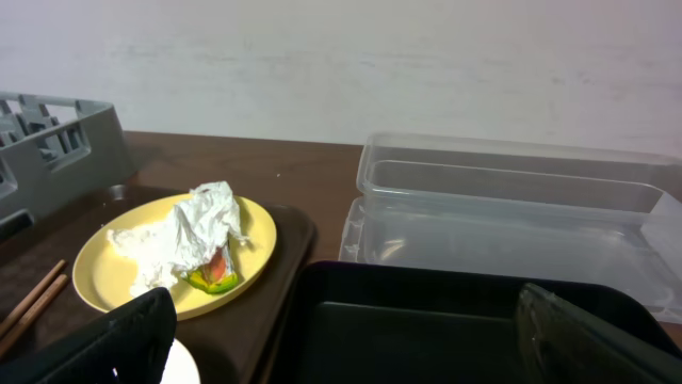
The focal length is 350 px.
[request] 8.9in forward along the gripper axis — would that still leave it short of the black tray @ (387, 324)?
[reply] no
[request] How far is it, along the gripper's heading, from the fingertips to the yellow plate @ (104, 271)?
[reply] 189mm
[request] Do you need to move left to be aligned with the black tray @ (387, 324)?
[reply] no
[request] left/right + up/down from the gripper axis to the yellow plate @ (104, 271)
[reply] left 221mm, down 133mm
